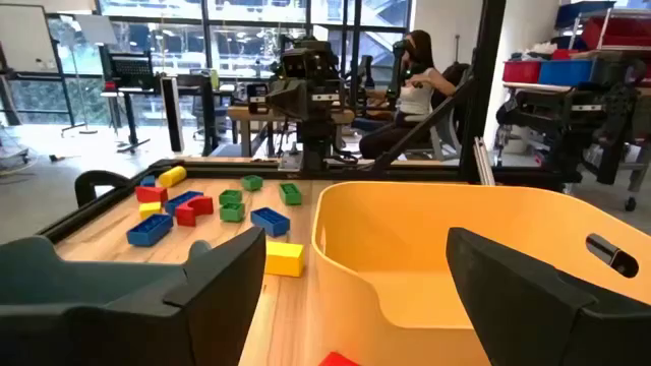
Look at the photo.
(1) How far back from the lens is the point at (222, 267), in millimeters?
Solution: 75 mm.
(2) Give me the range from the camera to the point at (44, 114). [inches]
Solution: 126.8 in.
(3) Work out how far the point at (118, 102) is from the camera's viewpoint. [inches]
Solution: 122.6 in.
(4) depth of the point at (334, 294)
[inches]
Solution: 9.2 in.
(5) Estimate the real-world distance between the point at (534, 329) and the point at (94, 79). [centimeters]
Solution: 394.0 cm.
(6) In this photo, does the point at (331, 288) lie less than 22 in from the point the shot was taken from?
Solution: Yep.
